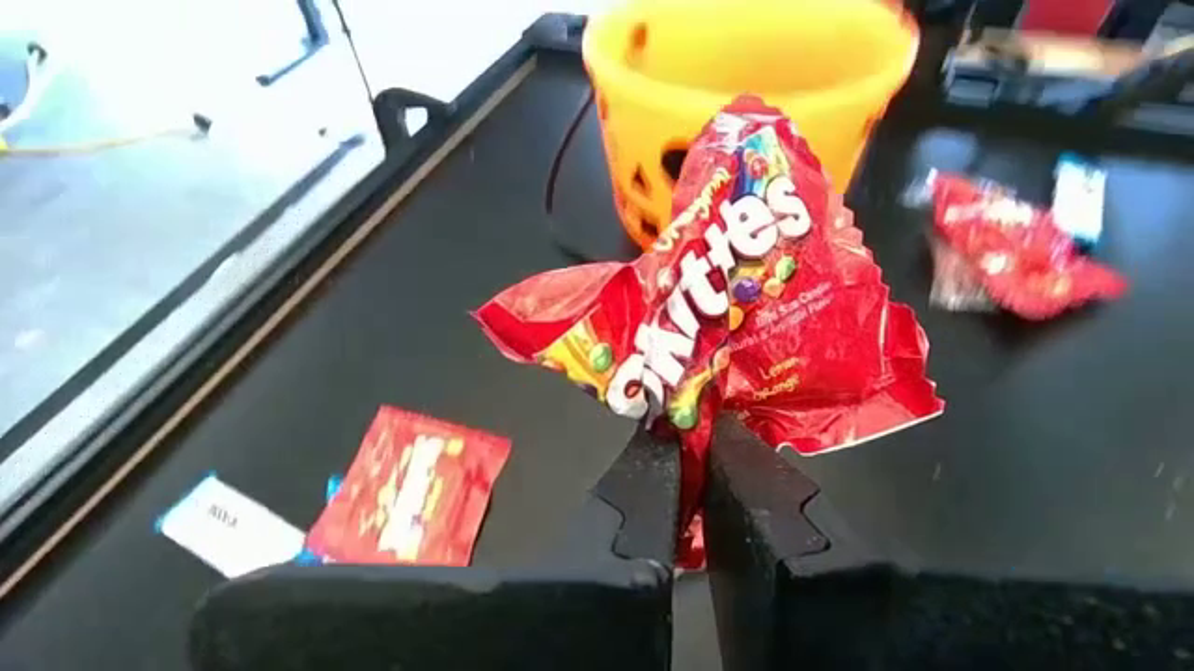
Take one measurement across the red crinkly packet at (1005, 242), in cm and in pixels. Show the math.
Real size: about 12.3 cm
Edge pixels: (932, 177), (1075, 305)
Size in pixels = sqrt((1075 - 932)^2 + (305 - 177)^2) = 192 px
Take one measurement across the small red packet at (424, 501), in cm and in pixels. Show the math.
Real size: about 7.2 cm
Edge pixels: (348, 474), (479, 522)
Size in pixels = sqrt((479 - 348)^2 + (522 - 474)^2) = 140 px
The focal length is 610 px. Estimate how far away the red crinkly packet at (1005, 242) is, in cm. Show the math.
Distance = focal length * real size / size in pixels = 610 * 12.3 / 192 = 39.1 cm
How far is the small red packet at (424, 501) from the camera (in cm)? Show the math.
Distance = focal length * real size / size in pixels = 610 * 7.2 / 140 = 31.4 cm
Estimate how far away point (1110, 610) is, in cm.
3.3
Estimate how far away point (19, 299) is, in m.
1.72
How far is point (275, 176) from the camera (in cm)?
205.0
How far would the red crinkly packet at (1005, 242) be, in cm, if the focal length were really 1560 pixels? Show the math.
Distance = focal length * real size / size in pixels = 1560 * 12.3 / 192 = 99.9 cm
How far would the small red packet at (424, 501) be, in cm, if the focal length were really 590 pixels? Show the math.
Distance = focal length * real size / size in pixels = 590 * 7.2 / 140 = 30.3 cm
